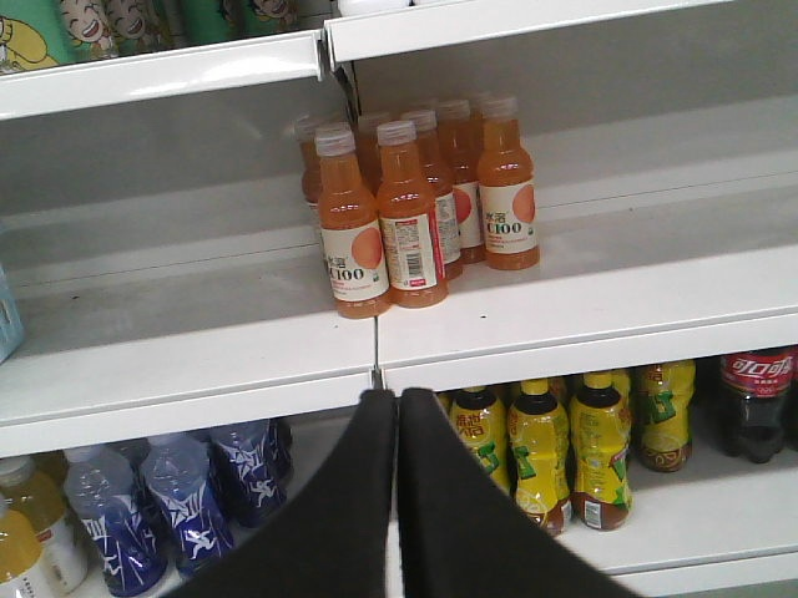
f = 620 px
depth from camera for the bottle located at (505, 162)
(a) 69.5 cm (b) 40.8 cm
a
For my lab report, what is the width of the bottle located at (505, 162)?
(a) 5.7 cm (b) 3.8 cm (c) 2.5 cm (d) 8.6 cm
a
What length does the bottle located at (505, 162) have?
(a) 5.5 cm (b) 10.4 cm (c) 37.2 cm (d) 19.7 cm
d
